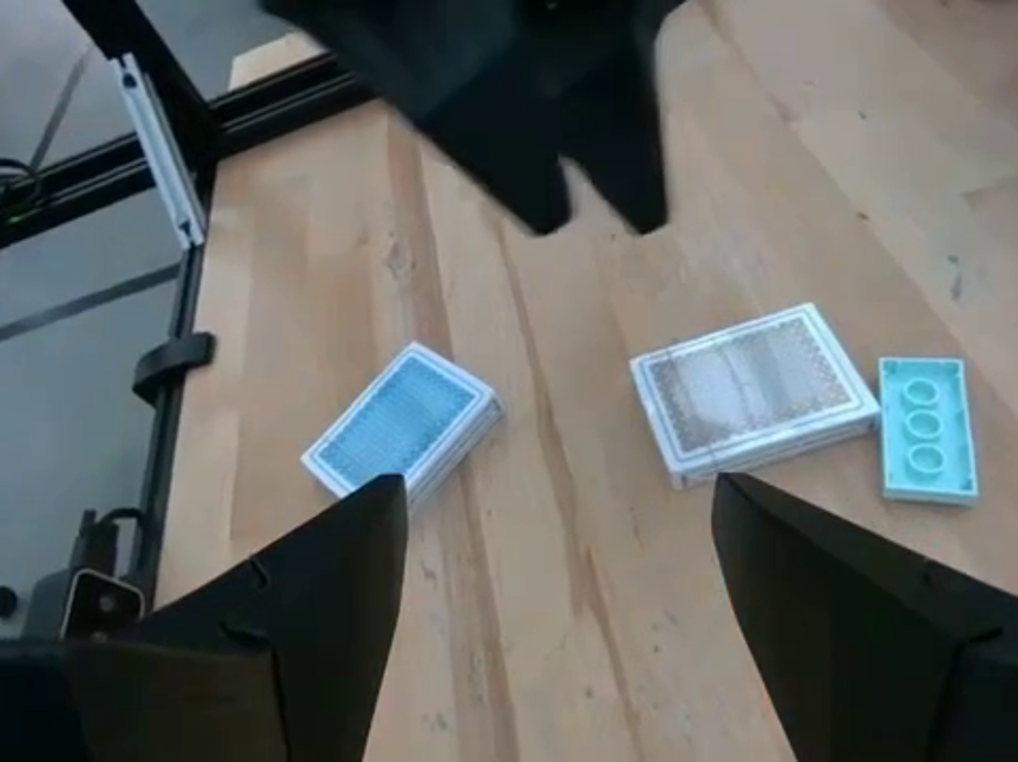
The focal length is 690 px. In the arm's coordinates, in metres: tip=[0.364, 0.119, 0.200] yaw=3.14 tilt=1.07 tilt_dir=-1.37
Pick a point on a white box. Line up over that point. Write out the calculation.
White box: at (759, 394)
Where the gripper would land: (706, 738)
Error right in the image ≈ 0.049 m
Error up in the image ≈ 0.130 m
Image right, in the arm's axes = (cos(yaw), sin(yaw)) = (cos(3.14), sin(3.14)) = (-1.000, 0.002)
Image up, in the arm's axes = (-sin(yaw), cos(yaw)) = (-0.002, -1.000)
Move = error right × image right + error up × image up = 0.049 × (-1.000, 0.002) + 0.130 × (-0.002, -1.000) = (-0.049, -0.130) m
Target = tip + move = (0.364, 0.119) + (-0.049, -0.130) = (0.315, -0.011) m
Length of the move = √((-0.049)² + (-0.130)²) = 0.139 m
Lined up already (within 0.02 m)? 0.139 ≥ 0.02, so no
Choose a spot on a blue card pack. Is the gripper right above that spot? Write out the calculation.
Blue card pack: at (405, 422)
Where the gripper would land: (706, 738)
Error right in the image ≈ -0.121 m
Error up in the image ≈ 0.150 m
Image right, in the arm's axes = (cos(yaw), sin(yaw)) = (cos(3.14), sin(3.14)) = (-1.000, 0.002)
Image up, in the arm's axes = (-sin(yaw), cos(yaw)) = (-0.002, -1.000)
Move = error right × image right + error up × image up = -0.121 × (-1.000, 0.002) + 0.150 × (-0.002, -1.000) = (0.121, -0.150) m
Target = tip + move = (0.364, 0.119) + (0.121, -0.150) = (0.485, -0.031) m
Length of the move = √(0.121² + (-0.150)²) = 0.193 m
Lined up (within 0.02 m)? 0.193 ≥ 0.02, so no
